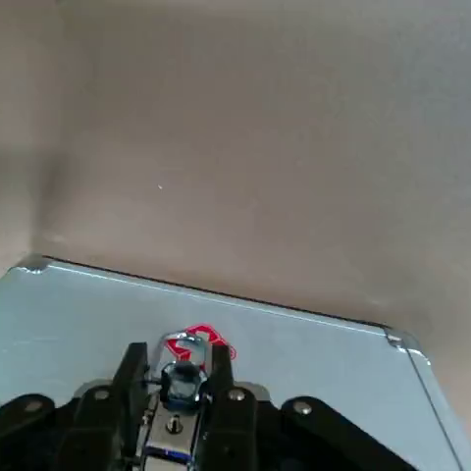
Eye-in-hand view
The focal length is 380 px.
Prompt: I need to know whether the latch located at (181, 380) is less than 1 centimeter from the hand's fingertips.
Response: no

